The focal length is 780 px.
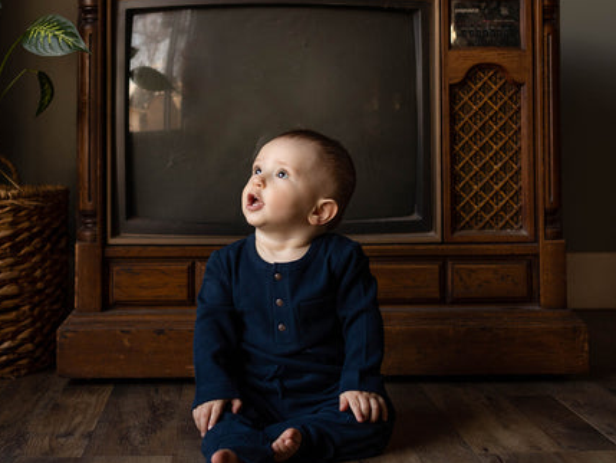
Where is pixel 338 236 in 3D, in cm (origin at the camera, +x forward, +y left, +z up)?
(137, -5, -1)

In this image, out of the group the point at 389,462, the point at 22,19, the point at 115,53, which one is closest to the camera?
the point at 389,462

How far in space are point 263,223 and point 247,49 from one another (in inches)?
21.2

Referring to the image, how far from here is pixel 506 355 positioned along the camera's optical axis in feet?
5.61

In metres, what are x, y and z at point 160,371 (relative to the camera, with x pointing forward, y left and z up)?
(1.65, 0.31, -0.30)

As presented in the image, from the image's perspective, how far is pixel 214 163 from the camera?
1.68 meters

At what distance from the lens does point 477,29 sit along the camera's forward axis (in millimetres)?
1723

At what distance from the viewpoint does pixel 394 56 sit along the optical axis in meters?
1.72

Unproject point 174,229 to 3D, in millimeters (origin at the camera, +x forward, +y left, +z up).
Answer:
(1678, 290, 5)

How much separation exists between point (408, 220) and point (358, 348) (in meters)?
0.49

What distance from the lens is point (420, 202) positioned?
1.73 meters

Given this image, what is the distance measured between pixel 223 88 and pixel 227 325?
1.88 ft

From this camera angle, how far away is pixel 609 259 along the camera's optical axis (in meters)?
2.48

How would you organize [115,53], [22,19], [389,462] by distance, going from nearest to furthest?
[389,462] < [115,53] < [22,19]

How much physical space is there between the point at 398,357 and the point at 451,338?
0.12m

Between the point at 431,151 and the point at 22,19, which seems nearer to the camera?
the point at 431,151

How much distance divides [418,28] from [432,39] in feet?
0.13

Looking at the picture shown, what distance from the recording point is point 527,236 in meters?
1.75

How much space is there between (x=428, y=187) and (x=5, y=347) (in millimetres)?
986

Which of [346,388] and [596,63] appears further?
[596,63]

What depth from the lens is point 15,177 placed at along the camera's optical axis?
1749 mm

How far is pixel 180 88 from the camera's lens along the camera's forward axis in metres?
1.66

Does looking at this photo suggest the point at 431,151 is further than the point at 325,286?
Yes
